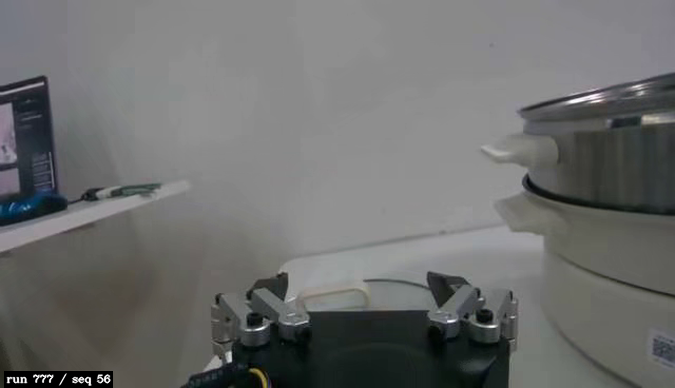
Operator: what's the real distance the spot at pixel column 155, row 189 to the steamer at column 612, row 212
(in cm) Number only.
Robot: 55.7
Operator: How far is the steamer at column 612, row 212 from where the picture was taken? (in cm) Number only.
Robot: 22.4
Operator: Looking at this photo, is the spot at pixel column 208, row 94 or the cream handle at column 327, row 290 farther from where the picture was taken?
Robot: spot at pixel column 208, row 94
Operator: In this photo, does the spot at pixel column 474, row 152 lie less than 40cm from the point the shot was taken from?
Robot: no
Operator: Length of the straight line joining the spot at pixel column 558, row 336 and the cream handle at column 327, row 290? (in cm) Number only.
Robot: 23.3
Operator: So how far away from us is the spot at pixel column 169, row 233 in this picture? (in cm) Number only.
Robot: 76.7
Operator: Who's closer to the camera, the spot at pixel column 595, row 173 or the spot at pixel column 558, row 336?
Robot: spot at pixel column 595, row 173
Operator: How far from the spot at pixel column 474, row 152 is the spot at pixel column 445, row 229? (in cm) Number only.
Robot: 15.6
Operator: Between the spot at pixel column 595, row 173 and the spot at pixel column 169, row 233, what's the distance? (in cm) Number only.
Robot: 77.5
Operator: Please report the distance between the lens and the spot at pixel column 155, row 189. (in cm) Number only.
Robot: 53.2
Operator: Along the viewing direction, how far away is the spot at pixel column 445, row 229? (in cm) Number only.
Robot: 67.6
